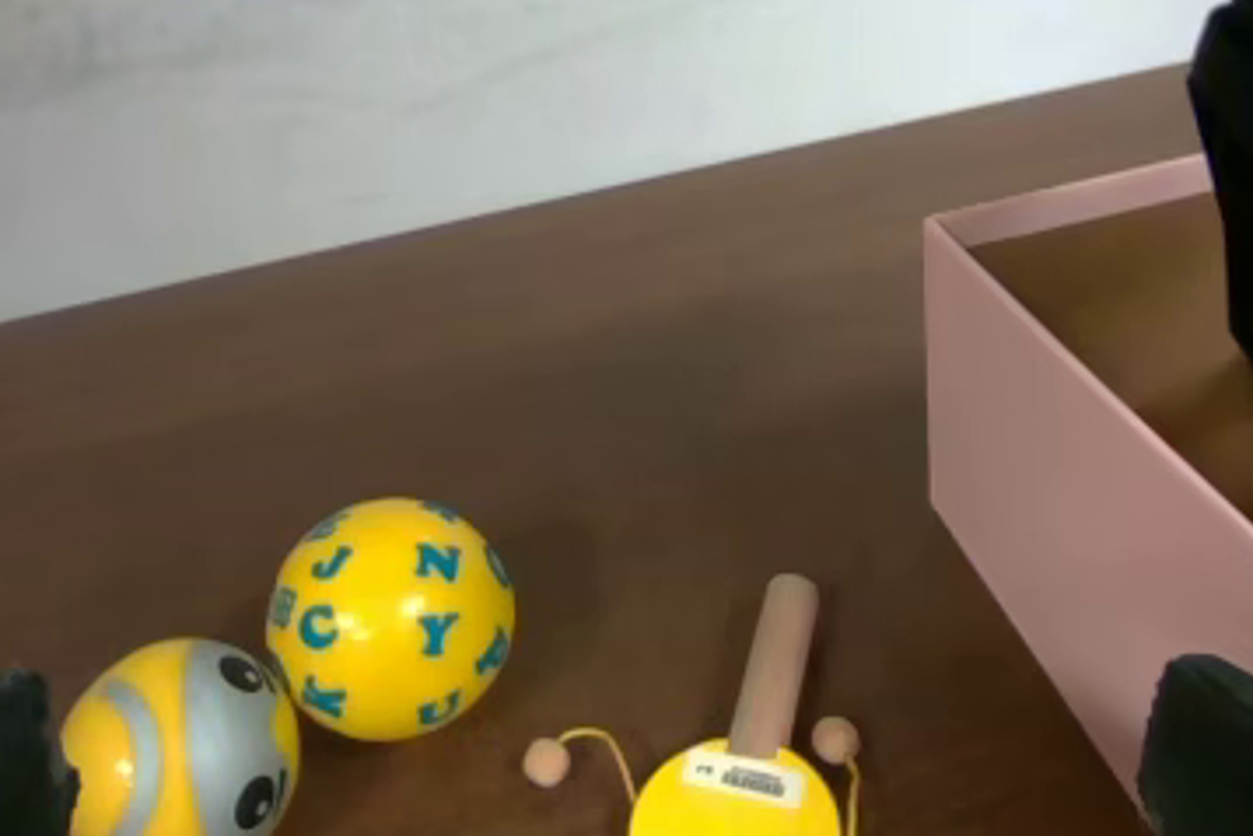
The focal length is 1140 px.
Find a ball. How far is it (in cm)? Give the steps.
Pixel: (390, 599)
Edge pixels: (287, 674), (500, 561)
Span in the image = √((500 − 287)² + (674 − 561)²) = 241 px
Physical span ≈ 6.1 cm
Distance = focal length × physical span / span in the image = 1140 × 6.1 / 241 = 28.9 cm
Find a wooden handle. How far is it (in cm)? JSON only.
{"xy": [789, 613], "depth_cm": 31.3}
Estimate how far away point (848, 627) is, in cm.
32.7
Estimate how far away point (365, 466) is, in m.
0.434
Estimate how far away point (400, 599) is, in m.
0.282
